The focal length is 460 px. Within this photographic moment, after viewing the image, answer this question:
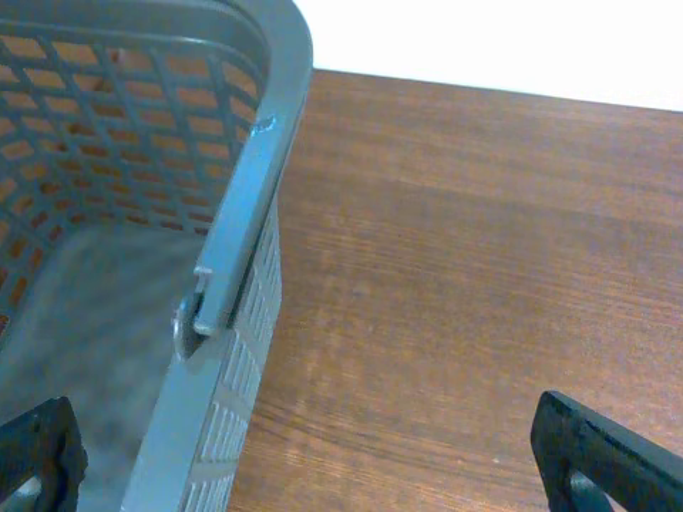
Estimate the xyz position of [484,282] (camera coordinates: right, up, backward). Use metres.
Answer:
(0.134, -0.025, -0.447)

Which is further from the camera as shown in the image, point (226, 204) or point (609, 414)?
point (609, 414)

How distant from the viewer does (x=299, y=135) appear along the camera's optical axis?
1.740 ft

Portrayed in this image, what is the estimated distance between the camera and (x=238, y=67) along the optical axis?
241 mm

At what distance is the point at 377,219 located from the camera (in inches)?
18.86

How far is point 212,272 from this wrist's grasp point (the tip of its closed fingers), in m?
0.071

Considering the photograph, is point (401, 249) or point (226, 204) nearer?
point (226, 204)

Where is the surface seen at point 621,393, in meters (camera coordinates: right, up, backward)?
(0.233, -0.115, -0.400)

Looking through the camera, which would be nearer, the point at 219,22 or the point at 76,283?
the point at 219,22

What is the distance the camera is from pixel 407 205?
0.486 meters

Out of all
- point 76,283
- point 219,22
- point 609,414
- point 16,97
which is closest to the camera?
point 219,22

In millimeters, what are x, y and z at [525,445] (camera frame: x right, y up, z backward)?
(149, -154, -383)

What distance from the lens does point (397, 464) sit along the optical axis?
14.87 inches

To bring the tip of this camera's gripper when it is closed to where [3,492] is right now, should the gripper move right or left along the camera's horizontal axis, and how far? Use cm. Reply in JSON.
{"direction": "left", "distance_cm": 4.7}

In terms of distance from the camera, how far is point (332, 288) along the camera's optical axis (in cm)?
44.7

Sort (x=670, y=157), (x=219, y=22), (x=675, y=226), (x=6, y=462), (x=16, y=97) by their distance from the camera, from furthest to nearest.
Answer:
(x=670, y=157)
(x=675, y=226)
(x=16, y=97)
(x=219, y=22)
(x=6, y=462)

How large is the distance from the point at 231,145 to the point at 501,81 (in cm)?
37.5

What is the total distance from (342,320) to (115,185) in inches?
9.30

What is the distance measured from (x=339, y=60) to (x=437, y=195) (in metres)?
0.219

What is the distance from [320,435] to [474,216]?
10.24 inches

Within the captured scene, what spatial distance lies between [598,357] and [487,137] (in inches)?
9.95

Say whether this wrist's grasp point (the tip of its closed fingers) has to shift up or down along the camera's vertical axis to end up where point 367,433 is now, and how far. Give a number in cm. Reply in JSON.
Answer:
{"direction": "down", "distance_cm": 11.5}

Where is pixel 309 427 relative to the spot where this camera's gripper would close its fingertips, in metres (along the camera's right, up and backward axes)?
(-0.020, -0.112, -0.296)

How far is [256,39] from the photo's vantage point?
21.4 cm

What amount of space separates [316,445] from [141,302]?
0.204 meters

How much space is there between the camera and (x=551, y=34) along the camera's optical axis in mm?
485

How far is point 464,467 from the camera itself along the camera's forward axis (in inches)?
14.82
